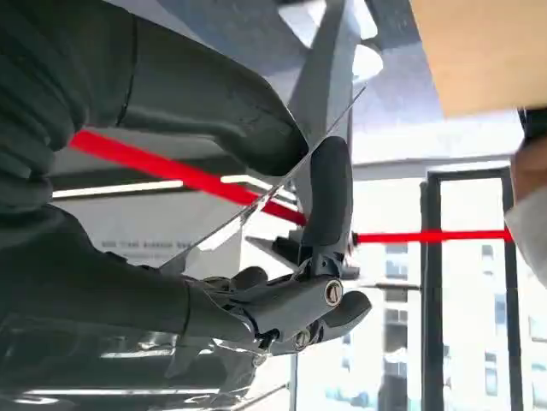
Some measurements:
Between the point at [387, 221] and the point at [506, 189], the nearer to the camera turns out to be the point at [506, 189].
The actual distance between the point at [293, 217] and the point at [531, 41] is close to 0.86 metres.
The point at [446, 199] has a depth from the camera of 3.24 metres.
Of the pair the point at [377, 252] and the point at [540, 69], the one farther out is the point at [377, 252].
In the depth comparison of the point at [531, 41] and the point at [293, 217], the closer one is the point at [531, 41].
The straight-line distance between the point at [540, 69] and the point at [377, 252] is 3.05 metres.
Measured point to point, the point at [446, 199] and the point at [387, 221] are 0.57 metres apart.
